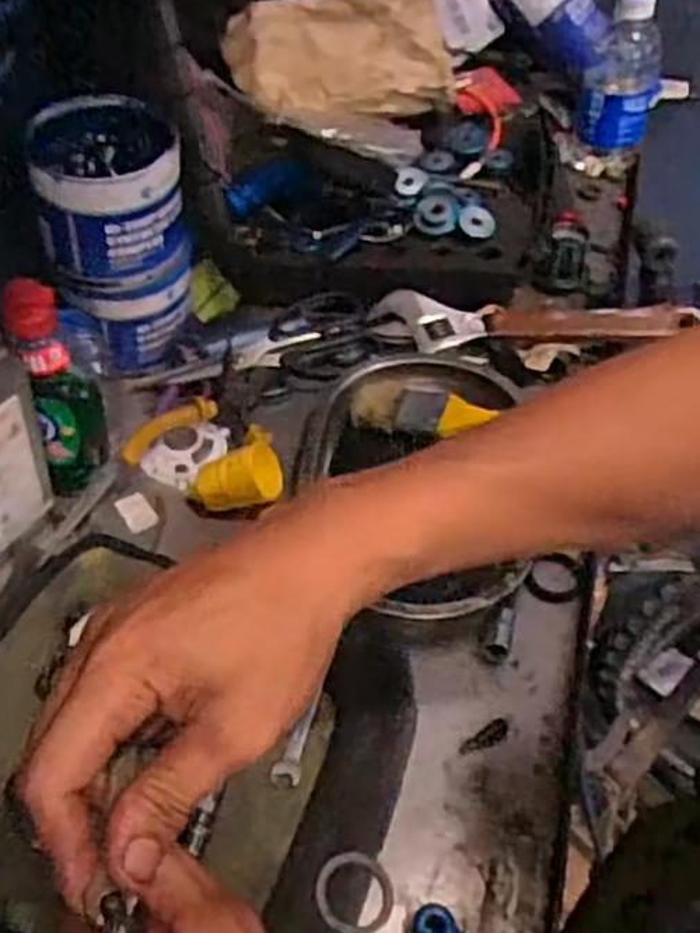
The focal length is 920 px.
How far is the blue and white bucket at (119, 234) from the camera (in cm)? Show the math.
Edge pixels: (91, 94), (130, 375)
True size ≈ 20.4 cm
Size in pixels = √((130 - 91)² + (375 - 94)²) = 284 px
Depth = focal length × true size / size in pixels = 920 × 20.4 / 284 = 66.1 cm
